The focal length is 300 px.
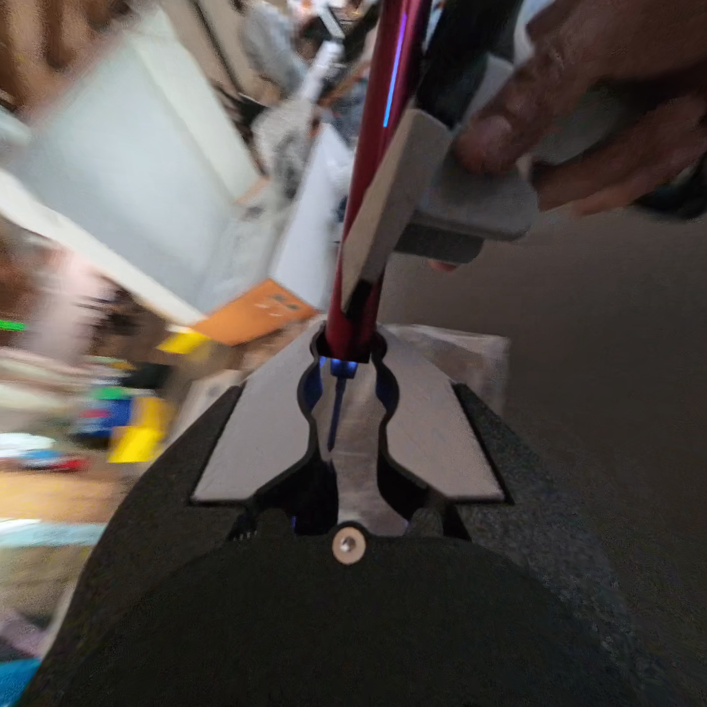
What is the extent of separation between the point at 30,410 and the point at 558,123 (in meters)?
5.648

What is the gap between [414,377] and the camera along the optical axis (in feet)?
0.322

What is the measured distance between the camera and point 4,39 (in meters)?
3.781

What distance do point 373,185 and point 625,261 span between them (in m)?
0.200

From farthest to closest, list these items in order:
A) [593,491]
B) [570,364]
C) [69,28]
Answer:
[69,28]
[570,364]
[593,491]

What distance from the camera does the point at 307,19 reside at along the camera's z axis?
10.506ft

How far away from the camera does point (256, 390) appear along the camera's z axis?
3.61 inches

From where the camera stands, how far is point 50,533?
301.7cm

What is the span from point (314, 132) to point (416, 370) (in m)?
0.559

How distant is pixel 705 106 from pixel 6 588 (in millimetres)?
4949

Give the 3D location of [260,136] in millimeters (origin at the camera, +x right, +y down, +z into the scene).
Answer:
(-161, -375, 513)

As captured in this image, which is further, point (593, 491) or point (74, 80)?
point (74, 80)

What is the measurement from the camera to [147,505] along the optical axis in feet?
0.201

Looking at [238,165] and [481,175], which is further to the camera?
[238,165]

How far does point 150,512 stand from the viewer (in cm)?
6.0

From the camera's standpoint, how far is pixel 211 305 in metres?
0.560

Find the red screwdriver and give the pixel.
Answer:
(367, 191)

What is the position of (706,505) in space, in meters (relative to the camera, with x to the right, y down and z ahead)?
(0.160, 0.069, 0.134)
